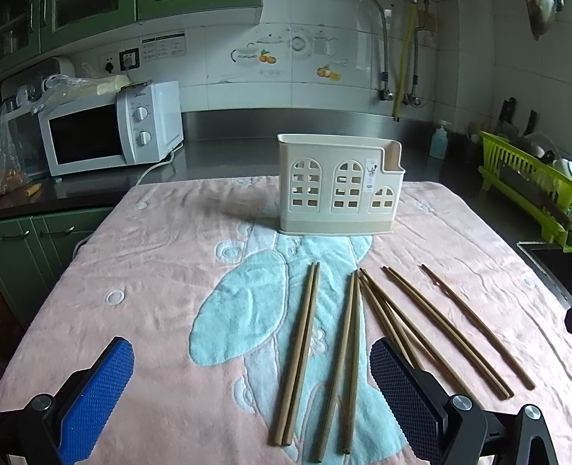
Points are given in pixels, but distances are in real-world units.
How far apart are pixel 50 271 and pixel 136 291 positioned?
2.425 ft

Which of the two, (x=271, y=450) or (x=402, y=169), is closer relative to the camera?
(x=271, y=450)

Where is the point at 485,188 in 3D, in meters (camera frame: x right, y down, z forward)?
(0.673, -0.159, 0.814)

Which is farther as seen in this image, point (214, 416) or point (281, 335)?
point (281, 335)

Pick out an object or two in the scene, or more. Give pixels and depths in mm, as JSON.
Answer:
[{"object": "pink towel", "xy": [155, 330], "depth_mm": 278}, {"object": "white microwave", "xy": [107, 128], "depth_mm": 734}, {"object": "cream utensil holder", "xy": [338, 187], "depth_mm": 426}]

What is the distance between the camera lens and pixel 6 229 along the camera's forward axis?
2.117 ft

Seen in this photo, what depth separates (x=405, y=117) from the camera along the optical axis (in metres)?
1.168

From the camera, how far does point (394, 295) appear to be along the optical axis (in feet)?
1.139

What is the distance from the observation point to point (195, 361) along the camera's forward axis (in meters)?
0.250

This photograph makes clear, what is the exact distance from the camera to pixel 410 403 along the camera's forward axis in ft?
0.247

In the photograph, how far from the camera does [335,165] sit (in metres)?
0.407

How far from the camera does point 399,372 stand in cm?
8.6

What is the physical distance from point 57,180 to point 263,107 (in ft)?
2.705

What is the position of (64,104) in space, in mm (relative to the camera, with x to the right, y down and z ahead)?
(-675, -429, 665)

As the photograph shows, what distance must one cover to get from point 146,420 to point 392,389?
8.27 inches

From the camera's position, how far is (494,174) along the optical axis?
753 mm

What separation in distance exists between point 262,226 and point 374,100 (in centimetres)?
96.0

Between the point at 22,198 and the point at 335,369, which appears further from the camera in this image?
the point at 22,198
